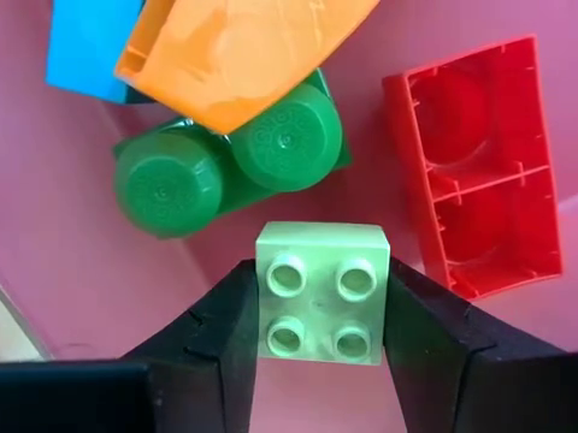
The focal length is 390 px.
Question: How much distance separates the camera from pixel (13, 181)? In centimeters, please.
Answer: about 13.3cm

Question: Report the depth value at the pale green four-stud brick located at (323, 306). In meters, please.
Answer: about 0.095m

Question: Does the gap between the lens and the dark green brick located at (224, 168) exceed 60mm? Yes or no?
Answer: yes

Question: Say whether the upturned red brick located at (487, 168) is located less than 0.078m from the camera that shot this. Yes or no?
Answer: no

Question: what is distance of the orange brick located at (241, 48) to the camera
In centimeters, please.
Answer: about 7.2cm

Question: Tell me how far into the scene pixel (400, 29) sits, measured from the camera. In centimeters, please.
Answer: about 12.4cm

